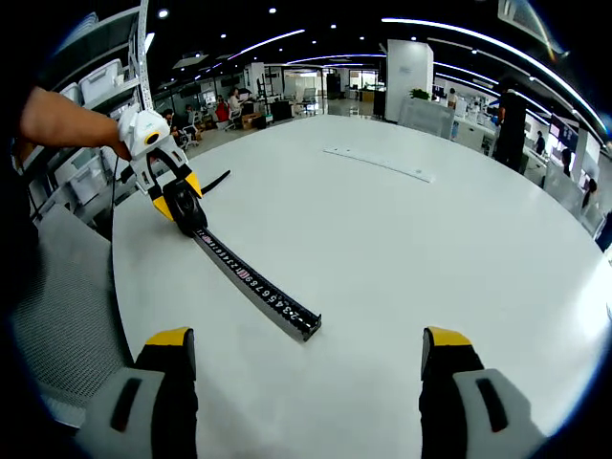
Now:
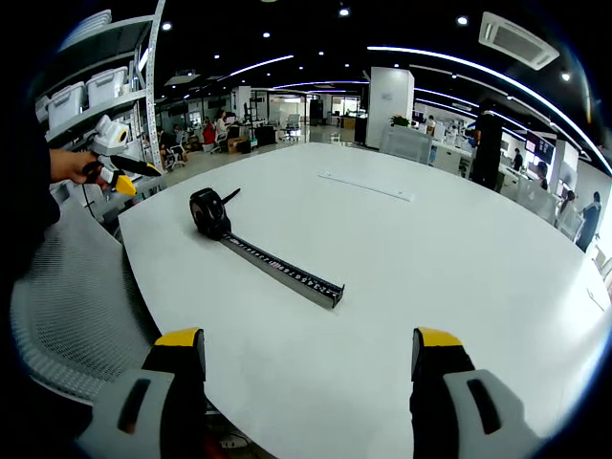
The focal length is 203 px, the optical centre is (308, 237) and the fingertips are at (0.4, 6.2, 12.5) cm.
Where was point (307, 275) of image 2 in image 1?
[277, 293]
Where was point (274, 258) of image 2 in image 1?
[244, 264]
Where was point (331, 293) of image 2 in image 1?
[304, 321]
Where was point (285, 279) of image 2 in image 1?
[251, 295]
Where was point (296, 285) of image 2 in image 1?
[263, 305]
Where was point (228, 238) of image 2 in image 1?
[201, 235]
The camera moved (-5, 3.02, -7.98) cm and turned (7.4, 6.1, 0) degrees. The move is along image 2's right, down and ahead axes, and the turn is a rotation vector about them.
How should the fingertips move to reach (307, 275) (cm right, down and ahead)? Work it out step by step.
Match in image 1: (277, 293)
Lens distortion: small
Corrected for the turn = (277, 293) rotated by (-7.4, -6.1, 0) degrees = (252, 324)
Parallax in x = 252 - 307 = -55 px
Pixels from centre = 252 - 308 = -56 px
Depth = (focal length · move right - pixels from centre · move ahead) / parallax = (203 · (-5) - (-56) · (-7.98)) / (-55) = (-1015 - 446.88) / (-55) = -1461.88 / (-55) = 26.6 cm
Right of the camera = (x - centre x) · depth / focal length = (307 - 308) · 26.6 / 203 = -0.1 cm
Down from the camera = (y - centre y) · depth / focal length = (275 - 237) · 26.6 / 203 = 5.0 cm
From the fingertips = (right, down, depth) - fingertips = (-0.1, 5.0, 26.6) - (0.4, 6.2, 12.5) = (-0.5, -1.2, 14.1) cm
Between the fingers? no
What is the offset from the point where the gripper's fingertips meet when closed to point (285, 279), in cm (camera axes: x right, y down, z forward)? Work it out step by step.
Match in image 1: (251, 295)
Lens distortion: small
Corrected for the turn = (251, 295) rotated by (-7.4, -6.1, 0) degrees = (223, 328)
Parallax in x = 223 - 285 = -62 px
Pixels from centre = 223 - 308 = -85 px
Depth = (focal length · move right - pixels from centre · move ahead) / parallax = (203 · (-5) - (-85) · (-7.98)) / (-62) = (-1015 - 678.3) / (-62) = -1693.3 / (-62) = 27.3 cm
Right of the camera = (x - centre x) · depth / focal length = (285 - 308) · 27.3 / 203 = -3.1 cm
Down from the camera = (y - centre y) · depth / focal length = (279 - 237) · 27.3 / 203 = 5.6 cm
From the fingertips = (right, down, depth) - fingertips = (-3.1, 5.6, 27.3) - (0.4, 6.2, 12.5) = (-3.5, -0.6, 14.8) cm
Between the fingers? no
